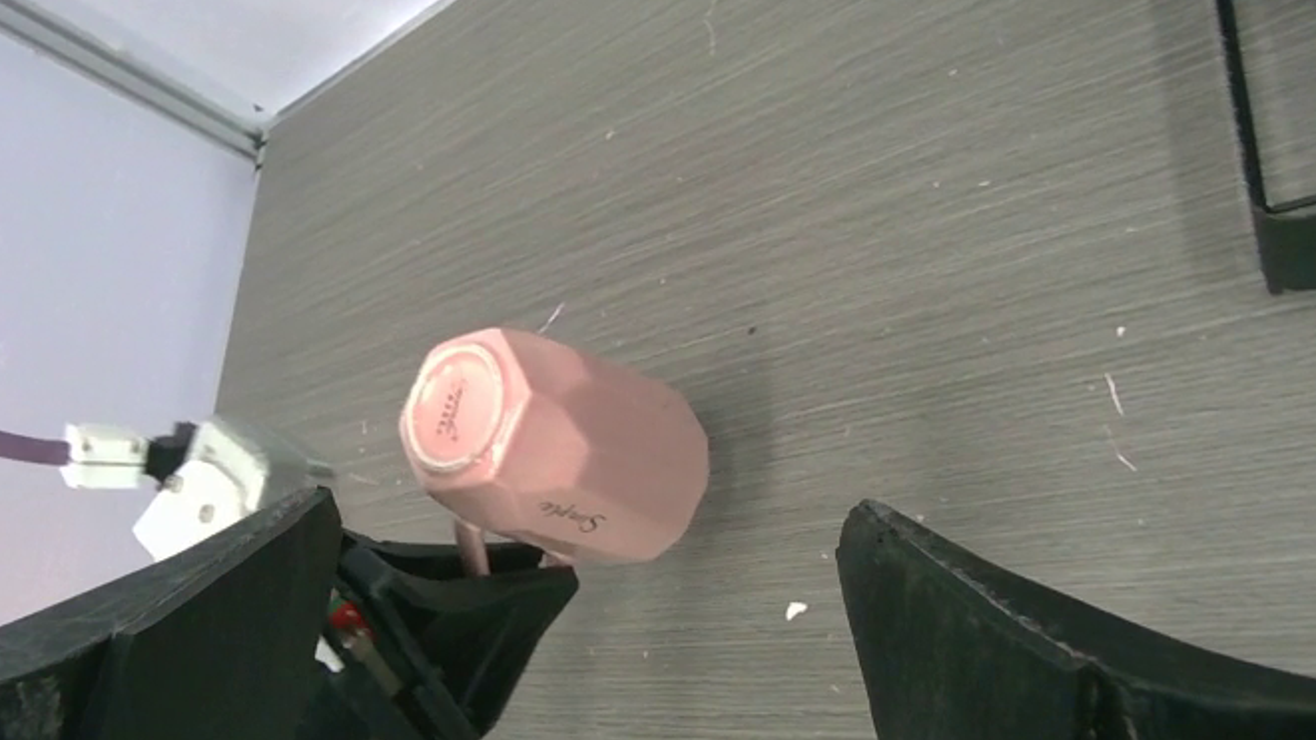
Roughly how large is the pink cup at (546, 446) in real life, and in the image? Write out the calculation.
Actual size ≈ 12.2 cm
Endpoints: (404, 414), (705, 483)
Size in the image = √((705 - 404)² + (483 - 414)²) = 309 px
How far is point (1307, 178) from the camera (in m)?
0.298
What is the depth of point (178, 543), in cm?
22.7
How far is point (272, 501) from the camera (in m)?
0.233
